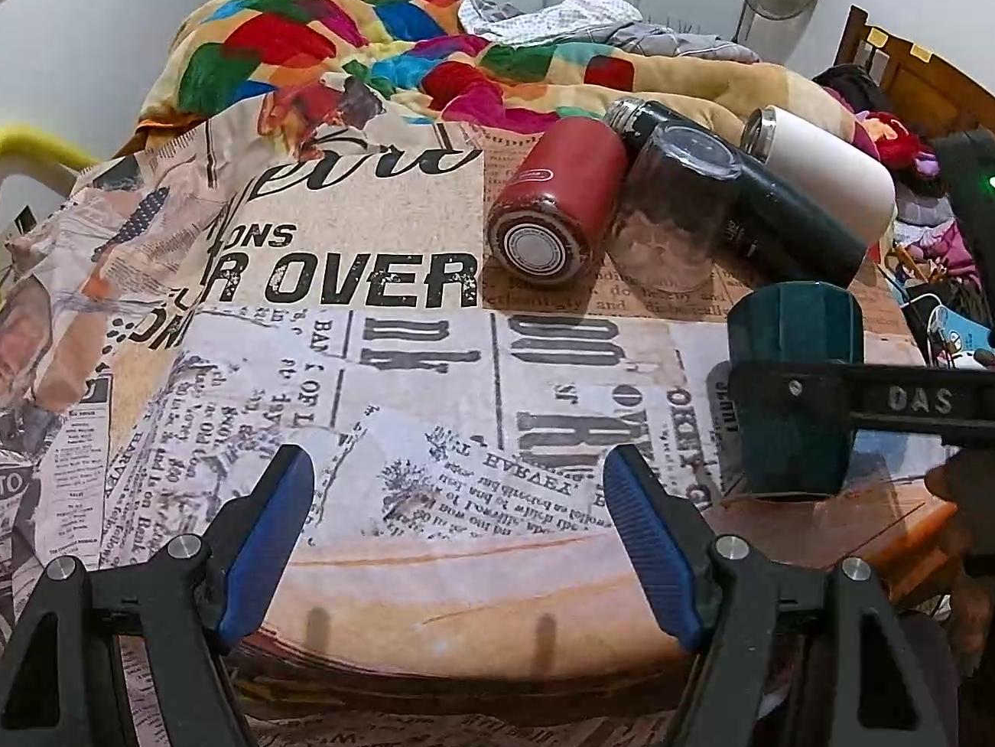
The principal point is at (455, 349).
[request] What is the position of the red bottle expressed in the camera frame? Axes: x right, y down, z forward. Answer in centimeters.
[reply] (4.2, -5.2, 21.4)
